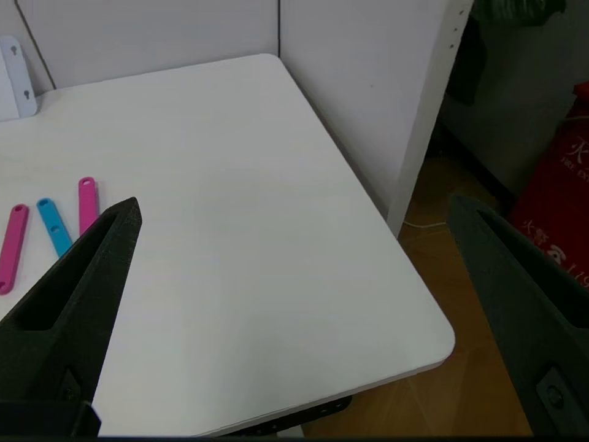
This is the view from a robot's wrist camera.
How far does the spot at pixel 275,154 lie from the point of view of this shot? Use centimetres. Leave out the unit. 54.0
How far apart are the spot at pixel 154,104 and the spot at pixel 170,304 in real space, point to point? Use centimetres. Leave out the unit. 37.3
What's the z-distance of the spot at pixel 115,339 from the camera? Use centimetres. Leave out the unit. 35.4
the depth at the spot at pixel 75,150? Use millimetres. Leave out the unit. 541
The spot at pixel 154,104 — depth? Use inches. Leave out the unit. 24.4
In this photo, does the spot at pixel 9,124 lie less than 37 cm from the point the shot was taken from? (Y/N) N
